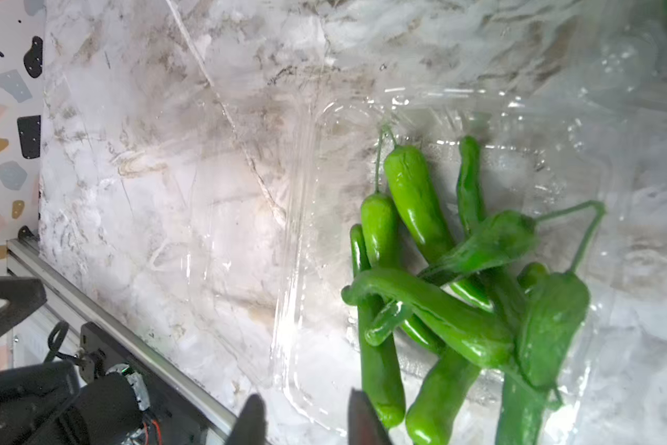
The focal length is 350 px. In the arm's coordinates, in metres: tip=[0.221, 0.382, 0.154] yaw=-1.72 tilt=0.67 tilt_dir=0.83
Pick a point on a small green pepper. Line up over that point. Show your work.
Small green pepper: at (470, 331)
Where the gripper would land: (408, 310)
Error right in the picture ≈ 0.030 m
Error up in the picture ≈ 0.005 m, ignoring height (the point only appears below the landing spot because of the viewpoint)
Picture right, in the arm's axes = (cos(yaw), sin(yaw)) = (cos(-1.72), sin(-1.72)) = (-0.149, -0.989)
Picture up, in the arm's axes = (-sin(yaw), cos(yaw)) = (0.989, -0.149)
Move = error right × picture right + error up × picture up = 0.030 × (-0.149, -0.989) + 0.005 × (0.989, -0.149) = (0.000, -0.030) m
Target = tip + move = (0.221, 0.382) + (0.000, -0.030) = (0.221, 0.352) m
Length of the move = √(0.000² + (-0.030)²) = 0.030 m
Lined up before moving (within 0.02 m)? 0.030 ≥ 0.02, so no
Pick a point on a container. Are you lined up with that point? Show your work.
Container: at (558, 154)
Where the gripper would land: (408, 310)
Error right in the picture ≈ 0.054 m
Error up in the picture ≈ 0.069 m
Picture right, in the arm's axes = (cos(yaw), sin(yaw)) = (cos(-1.72), sin(-1.72)) = (-0.149, -0.989)
Picture up, in the arm's axes = (-sin(yaw), cos(yaw)) = (0.989, -0.149)
Move = error right × picture right + error up × picture up = 0.054 × (-0.149, -0.989) + 0.069 × (0.989, -0.149) = (0.060, -0.064) m
Target = tip + move = (0.221, 0.382) + (0.060, -0.064) = (0.281, 0.318) m
Length of the move = √(0.060² + (-0.064)²) = 0.088 m
Lined up (within 0.02 m)? 0.088 ≥ 0.02, so no
